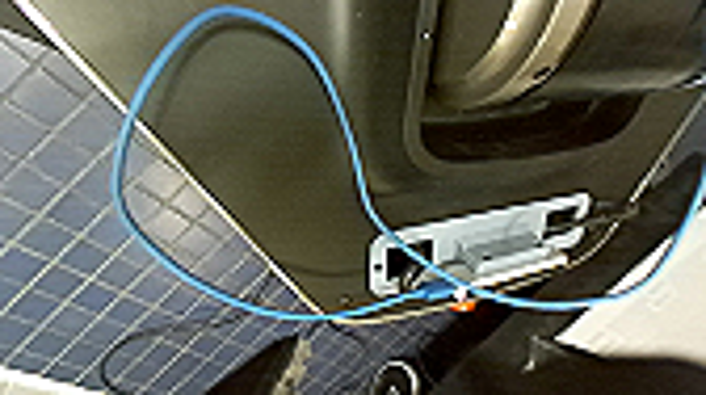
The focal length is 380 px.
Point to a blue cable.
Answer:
(346,136)

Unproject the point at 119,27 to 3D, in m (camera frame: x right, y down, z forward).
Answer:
(-0.102, -0.081, 0.168)

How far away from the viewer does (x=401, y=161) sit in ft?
0.787

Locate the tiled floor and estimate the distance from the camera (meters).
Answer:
(65,233), 0.505 meters

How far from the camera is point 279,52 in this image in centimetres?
19.7

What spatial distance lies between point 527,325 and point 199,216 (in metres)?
0.675

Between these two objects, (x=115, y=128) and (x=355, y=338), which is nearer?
(x=115, y=128)

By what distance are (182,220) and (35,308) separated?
0.782 feet

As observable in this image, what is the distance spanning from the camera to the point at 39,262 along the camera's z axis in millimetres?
510

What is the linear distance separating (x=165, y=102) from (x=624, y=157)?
37.5 cm

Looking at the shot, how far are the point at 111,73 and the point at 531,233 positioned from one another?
320 mm

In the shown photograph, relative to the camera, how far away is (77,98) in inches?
17.48

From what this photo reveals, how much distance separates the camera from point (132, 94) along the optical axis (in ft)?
0.585

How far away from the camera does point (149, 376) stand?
2.213 ft

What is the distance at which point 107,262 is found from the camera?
54.7 cm

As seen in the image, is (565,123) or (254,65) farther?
(565,123)

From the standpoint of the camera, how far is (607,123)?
0.972 ft

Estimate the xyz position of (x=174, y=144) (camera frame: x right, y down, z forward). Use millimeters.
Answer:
(-90, -33, 194)

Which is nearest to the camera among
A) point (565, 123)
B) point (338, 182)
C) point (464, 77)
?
point (464, 77)
